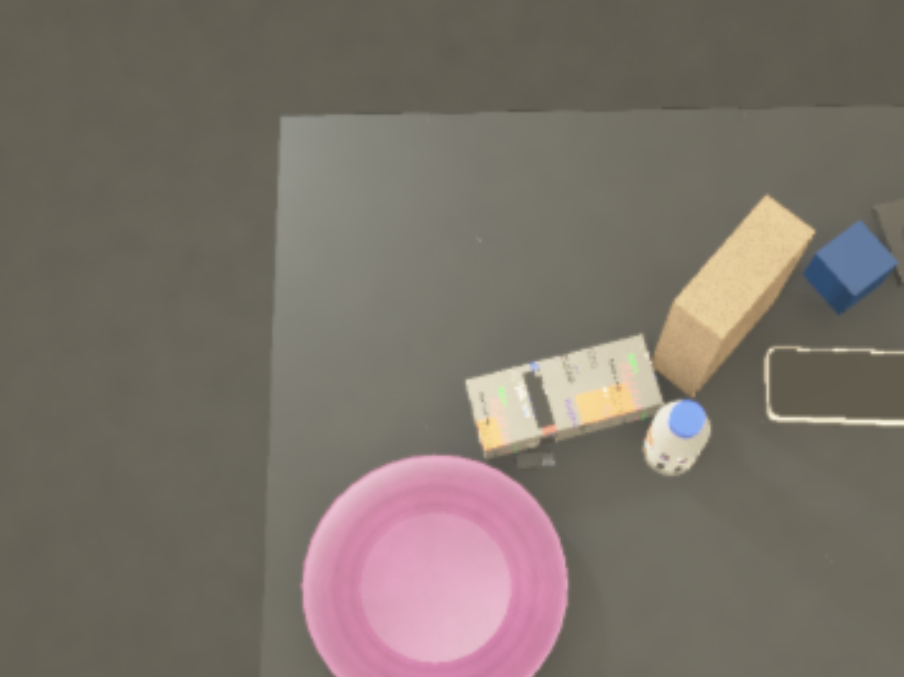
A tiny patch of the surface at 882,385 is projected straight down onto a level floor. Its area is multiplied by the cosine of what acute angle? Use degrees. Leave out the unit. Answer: 0
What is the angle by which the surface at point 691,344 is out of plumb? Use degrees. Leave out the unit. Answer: 0
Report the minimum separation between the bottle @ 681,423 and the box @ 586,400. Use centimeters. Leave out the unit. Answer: 1.1
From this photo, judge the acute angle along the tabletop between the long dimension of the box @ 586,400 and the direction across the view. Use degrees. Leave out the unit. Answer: 15
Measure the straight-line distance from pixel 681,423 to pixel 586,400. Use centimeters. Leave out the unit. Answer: 11.3
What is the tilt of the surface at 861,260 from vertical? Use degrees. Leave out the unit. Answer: 90
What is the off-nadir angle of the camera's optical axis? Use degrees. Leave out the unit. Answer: 19
